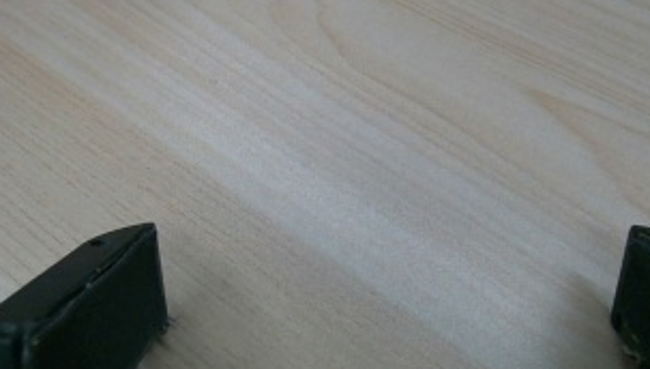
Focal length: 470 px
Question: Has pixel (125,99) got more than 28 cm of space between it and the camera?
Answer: No.

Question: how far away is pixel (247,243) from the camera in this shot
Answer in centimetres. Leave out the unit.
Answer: 11.0

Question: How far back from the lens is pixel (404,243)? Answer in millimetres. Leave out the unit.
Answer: 108

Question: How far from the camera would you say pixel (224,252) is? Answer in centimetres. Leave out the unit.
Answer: 11.0

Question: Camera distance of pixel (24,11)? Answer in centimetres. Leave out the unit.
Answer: 15.4

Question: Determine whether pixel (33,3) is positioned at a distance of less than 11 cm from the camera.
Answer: No.

